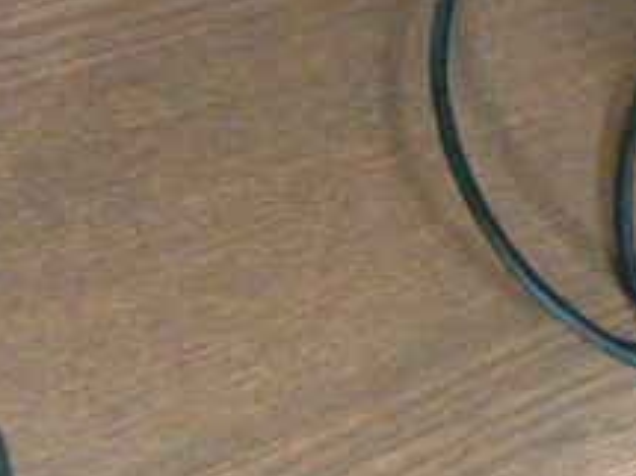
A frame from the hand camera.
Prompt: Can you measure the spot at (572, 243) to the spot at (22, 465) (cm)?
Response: 18.4 centimetres.

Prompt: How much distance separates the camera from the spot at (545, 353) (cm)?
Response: 31.1 centimetres.

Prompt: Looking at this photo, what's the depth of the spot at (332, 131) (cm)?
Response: 32.1 centimetres.

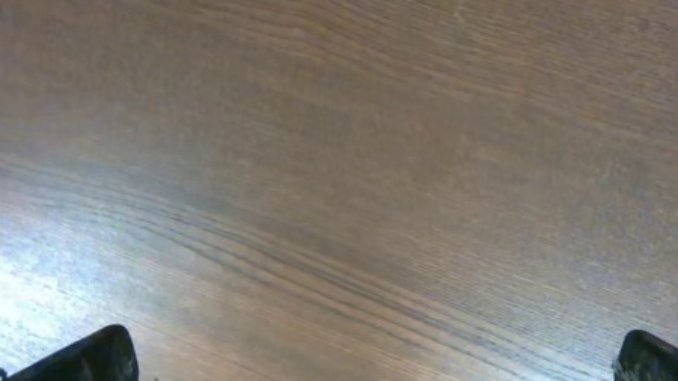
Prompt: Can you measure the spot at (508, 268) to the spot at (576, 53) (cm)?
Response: 14.6 centimetres.

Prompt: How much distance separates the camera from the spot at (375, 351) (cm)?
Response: 35.3 centimetres.

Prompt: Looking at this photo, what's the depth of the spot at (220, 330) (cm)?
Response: 38.0 centimetres.

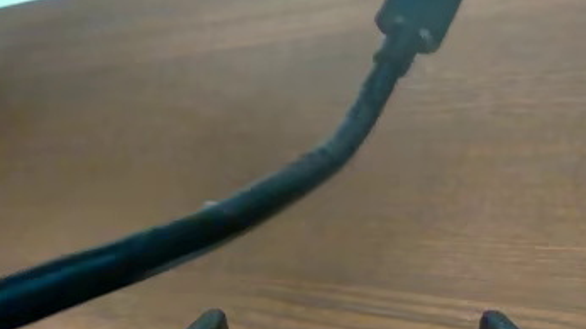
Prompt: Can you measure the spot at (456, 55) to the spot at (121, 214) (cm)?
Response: 32.9 centimetres.

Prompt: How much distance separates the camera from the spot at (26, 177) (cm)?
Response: 62.1 centimetres.

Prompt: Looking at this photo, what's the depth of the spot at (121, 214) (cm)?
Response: 52.2 centimetres.

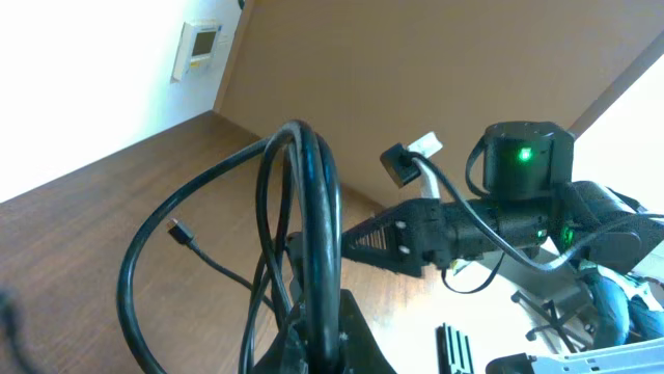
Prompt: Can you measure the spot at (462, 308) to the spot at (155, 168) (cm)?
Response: 74.1 centimetres.

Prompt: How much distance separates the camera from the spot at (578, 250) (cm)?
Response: 29.7 centimetres.

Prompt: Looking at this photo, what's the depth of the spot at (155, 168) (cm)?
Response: 67.9 centimetres.

